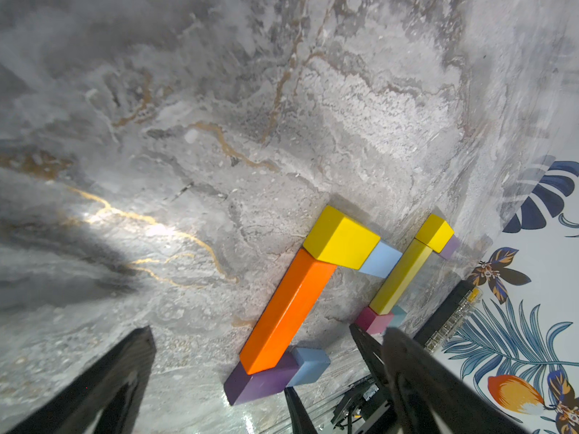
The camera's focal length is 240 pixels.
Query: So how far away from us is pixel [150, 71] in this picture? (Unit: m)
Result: 0.069 m or so.
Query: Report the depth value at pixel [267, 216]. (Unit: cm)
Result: Looks like 12.7 cm.
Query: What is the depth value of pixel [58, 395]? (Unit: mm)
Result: Looks like 59 mm.
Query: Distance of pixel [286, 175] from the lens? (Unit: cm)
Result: 12.2 cm.
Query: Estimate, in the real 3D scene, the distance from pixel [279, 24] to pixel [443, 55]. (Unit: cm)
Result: Straight line: 12.5 cm.
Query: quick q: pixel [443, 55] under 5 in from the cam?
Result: no
